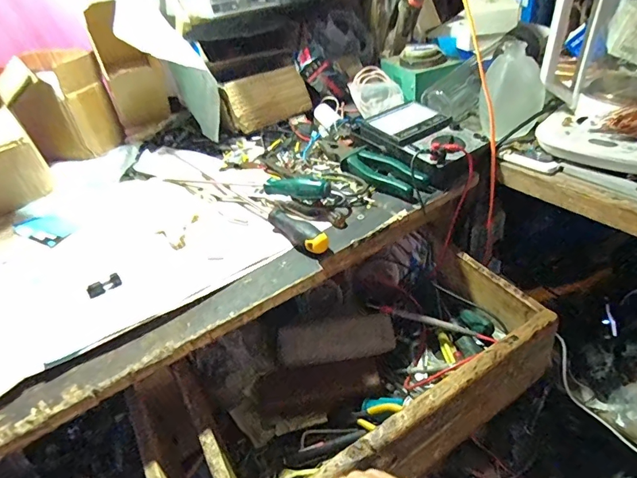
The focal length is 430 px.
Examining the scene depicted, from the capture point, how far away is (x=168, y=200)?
0.646m

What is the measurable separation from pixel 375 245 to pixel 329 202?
3.68 inches

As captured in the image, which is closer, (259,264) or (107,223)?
(259,264)

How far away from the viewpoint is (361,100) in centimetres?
73.5

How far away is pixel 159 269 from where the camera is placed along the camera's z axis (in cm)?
53.0

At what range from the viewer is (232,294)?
0.481 m

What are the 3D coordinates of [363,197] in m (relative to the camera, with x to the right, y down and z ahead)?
(0.061, -0.056, 0.579)

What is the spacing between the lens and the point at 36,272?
1.851 ft

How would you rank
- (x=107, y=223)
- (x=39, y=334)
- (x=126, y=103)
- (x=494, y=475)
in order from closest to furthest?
(x=39, y=334) < (x=107, y=223) < (x=126, y=103) < (x=494, y=475)

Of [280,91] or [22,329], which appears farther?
[280,91]

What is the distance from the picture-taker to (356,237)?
0.534m

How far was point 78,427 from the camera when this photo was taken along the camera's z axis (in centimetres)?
51.3

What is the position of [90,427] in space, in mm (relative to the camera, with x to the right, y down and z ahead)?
(-258, 214, 515)

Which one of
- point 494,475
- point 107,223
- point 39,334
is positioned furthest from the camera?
point 494,475

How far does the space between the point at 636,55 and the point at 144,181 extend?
784 mm

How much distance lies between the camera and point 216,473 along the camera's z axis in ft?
1.362

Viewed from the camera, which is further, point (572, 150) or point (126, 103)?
point (126, 103)

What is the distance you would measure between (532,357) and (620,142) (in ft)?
0.929

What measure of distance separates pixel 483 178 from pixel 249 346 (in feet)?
1.308

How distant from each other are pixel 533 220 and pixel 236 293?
2.119 feet

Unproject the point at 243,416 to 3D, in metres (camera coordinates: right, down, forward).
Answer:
(-0.090, 0.216, 0.535)

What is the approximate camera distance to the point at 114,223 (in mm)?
625

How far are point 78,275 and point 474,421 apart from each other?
0.500 metres
